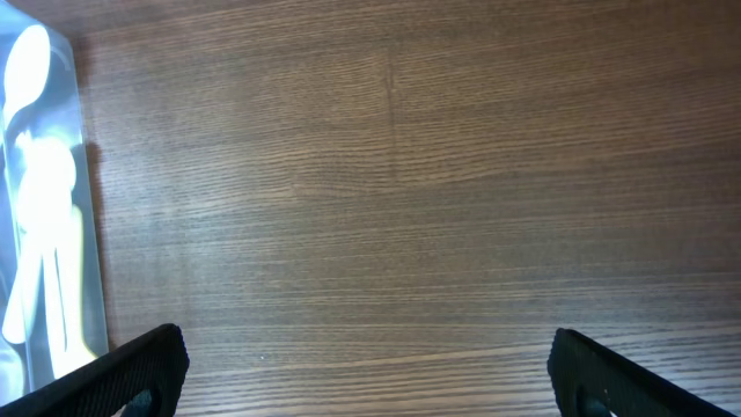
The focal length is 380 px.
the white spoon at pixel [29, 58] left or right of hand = left
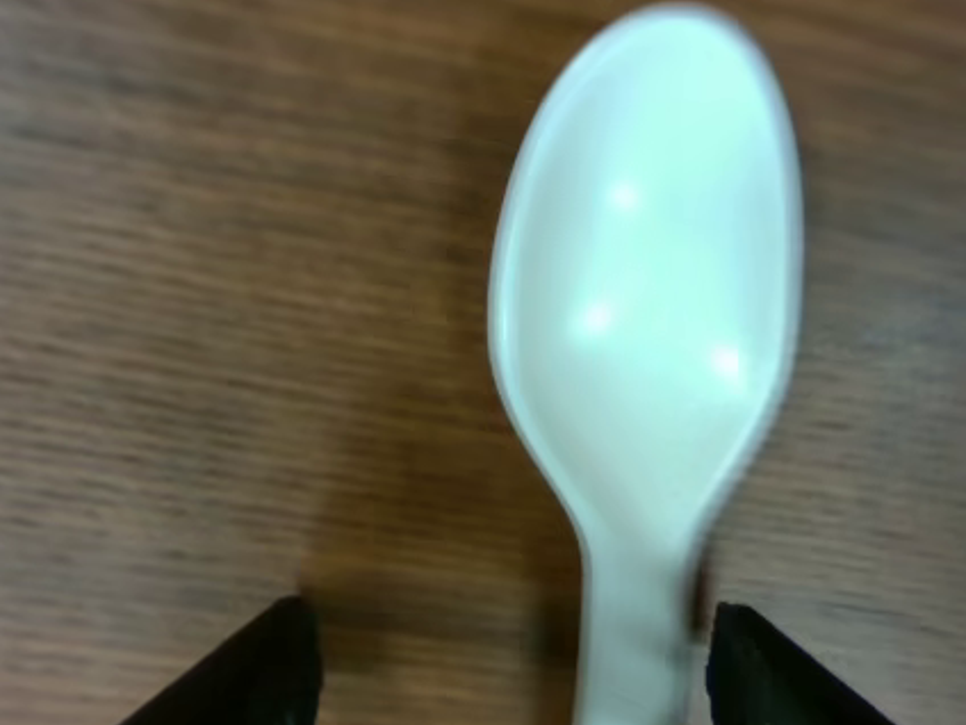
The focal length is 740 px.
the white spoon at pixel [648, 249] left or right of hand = right
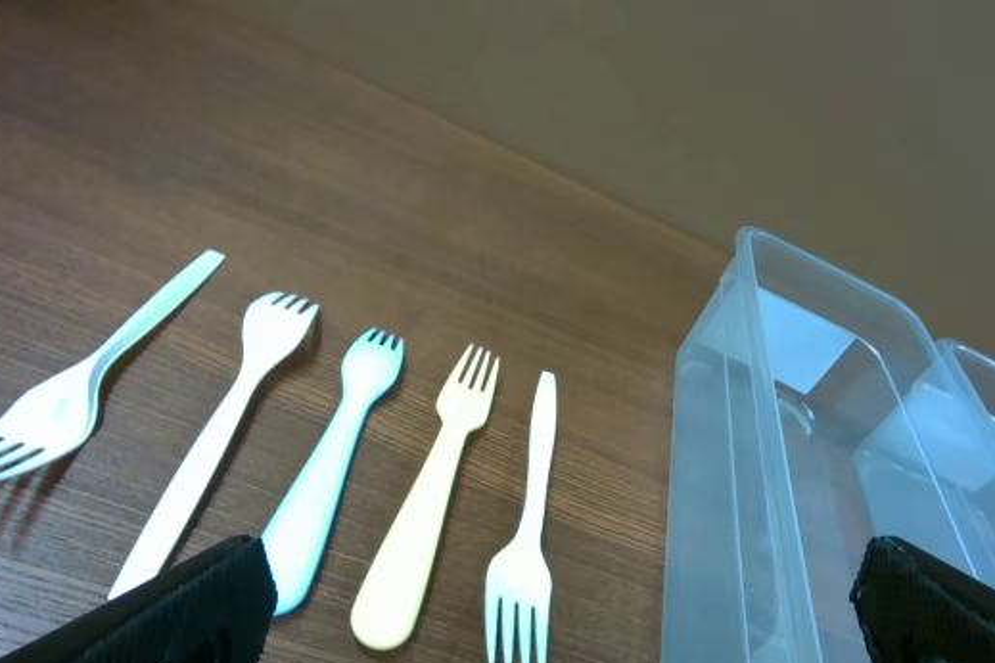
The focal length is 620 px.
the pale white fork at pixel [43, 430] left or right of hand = left
